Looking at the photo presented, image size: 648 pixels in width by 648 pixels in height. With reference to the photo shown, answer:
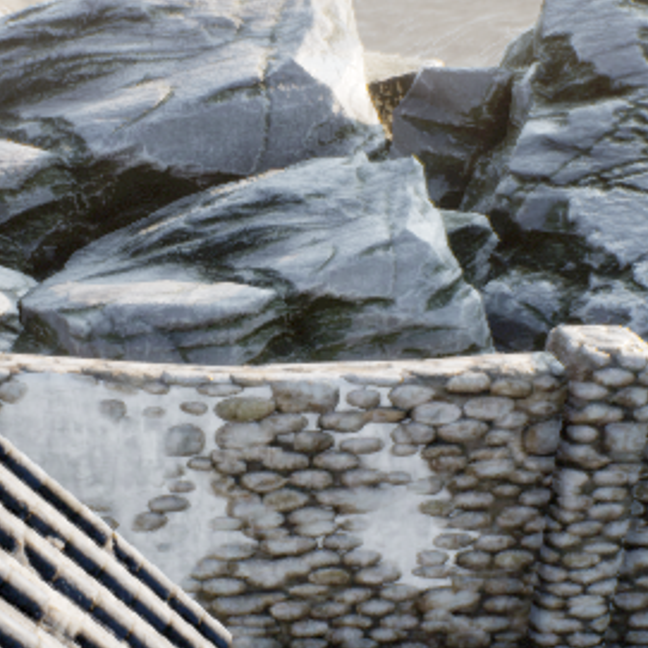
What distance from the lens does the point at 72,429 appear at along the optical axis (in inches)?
245

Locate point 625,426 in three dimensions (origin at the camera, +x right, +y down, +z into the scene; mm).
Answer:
(2433, 820, 6648)

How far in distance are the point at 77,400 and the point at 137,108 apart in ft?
32.8

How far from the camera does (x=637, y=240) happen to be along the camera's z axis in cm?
1079

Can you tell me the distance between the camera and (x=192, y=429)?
636 centimetres

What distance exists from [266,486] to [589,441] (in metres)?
2.71

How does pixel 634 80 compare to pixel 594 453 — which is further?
pixel 634 80

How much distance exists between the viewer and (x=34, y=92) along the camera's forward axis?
57.4 feet

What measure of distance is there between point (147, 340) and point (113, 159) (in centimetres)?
543

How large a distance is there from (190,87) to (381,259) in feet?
22.9

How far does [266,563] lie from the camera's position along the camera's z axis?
6.94 meters

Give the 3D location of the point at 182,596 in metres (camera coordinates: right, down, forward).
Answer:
(-0.66, 1.24, 3.53)

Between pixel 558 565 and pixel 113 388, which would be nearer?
pixel 113 388

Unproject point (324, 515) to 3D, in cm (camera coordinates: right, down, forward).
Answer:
(-4, 165, 682)

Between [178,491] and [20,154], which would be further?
[20,154]

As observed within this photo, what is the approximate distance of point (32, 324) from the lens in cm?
1109

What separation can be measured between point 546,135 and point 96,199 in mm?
8246

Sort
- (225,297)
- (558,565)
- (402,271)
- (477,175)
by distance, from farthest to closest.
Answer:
(477,175) > (402,271) > (225,297) > (558,565)

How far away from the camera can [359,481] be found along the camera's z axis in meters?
6.73

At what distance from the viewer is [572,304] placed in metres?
10.8

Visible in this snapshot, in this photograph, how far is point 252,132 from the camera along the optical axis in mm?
14527

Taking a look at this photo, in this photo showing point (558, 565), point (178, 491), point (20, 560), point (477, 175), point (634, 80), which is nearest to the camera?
point (20, 560)

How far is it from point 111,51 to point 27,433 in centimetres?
1349
